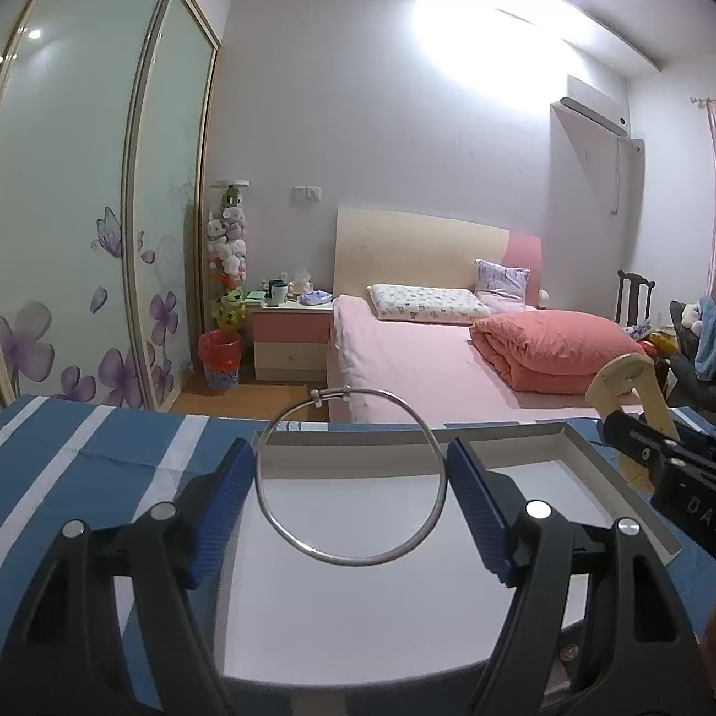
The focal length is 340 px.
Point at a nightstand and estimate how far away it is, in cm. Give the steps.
Position in the image: (290, 334)
Edges: (288, 380), (291, 301)
Size in pixels = sqrt((291 - 288)^2 + (380 - 301)^2) = 79 px
Actual size ≈ 46.6 cm
Distance from the camera = focal length * actual size / size in pixels = 340 * 46.6 / 79 = 200.6 cm
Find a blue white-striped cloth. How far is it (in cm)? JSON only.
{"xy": [125, 461], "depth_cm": 25.6}
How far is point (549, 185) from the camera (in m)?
1.98
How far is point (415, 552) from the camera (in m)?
0.21
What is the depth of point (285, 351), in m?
1.91
